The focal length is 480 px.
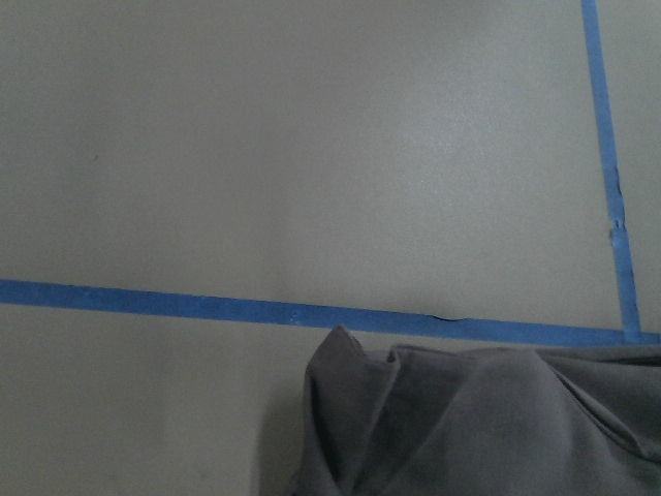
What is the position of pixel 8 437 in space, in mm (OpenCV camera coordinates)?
(-127, 73, 188)

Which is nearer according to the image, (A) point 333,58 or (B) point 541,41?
(A) point 333,58

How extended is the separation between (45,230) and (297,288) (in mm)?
114

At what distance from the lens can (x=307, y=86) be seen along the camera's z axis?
0.817ft

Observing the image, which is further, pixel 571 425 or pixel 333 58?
pixel 333 58

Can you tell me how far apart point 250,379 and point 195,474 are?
0.042 m

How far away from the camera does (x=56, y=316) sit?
202mm

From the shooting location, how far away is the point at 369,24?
26.5 centimetres

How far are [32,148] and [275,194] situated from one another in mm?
113

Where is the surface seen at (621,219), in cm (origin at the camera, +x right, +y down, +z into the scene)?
(15.5, -1.7, 25.5)

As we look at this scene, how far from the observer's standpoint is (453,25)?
274 millimetres

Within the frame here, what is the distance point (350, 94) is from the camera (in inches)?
9.89

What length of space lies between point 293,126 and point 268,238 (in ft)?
0.197

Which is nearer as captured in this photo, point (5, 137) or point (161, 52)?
point (5, 137)

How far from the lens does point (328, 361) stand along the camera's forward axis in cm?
20.6

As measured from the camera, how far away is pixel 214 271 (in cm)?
21.6

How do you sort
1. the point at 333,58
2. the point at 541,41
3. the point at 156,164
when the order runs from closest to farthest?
the point at 156,164
the point at 333,58
the point at 541,41

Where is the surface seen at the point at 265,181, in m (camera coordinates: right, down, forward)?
(-0.031, -0.033, 0.232)

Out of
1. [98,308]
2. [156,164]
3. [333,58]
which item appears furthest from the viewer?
[333,58]

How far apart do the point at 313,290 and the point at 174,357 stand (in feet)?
0.218

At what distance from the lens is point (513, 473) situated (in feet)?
0.662

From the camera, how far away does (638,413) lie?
21.8 centimetres

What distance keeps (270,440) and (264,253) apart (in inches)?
3.19
